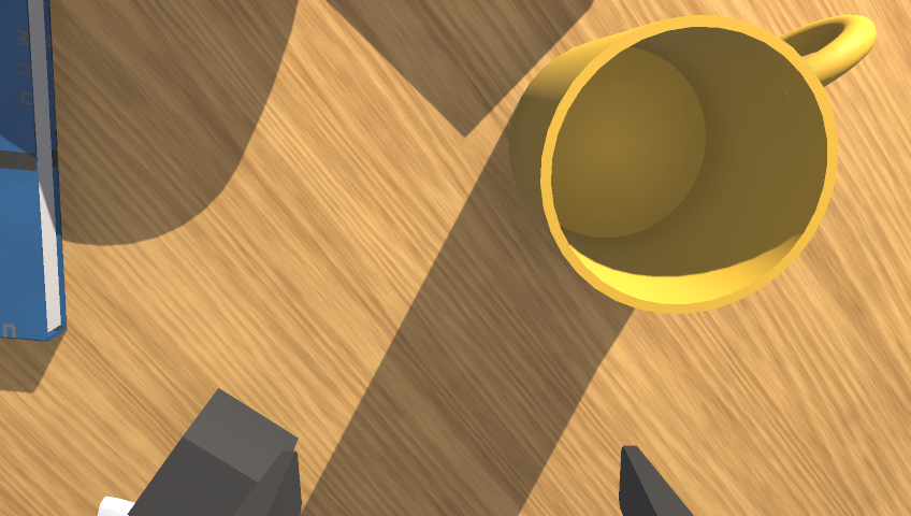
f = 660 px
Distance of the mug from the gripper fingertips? 0.182 metres.
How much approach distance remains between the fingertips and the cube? 0.102 metres.
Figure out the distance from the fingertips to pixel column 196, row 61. 0.203 metres.
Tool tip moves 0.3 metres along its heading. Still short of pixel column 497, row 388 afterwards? No.
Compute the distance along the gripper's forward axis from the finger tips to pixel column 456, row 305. 0.147 metres.
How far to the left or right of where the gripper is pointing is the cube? Left 0.096 metres.
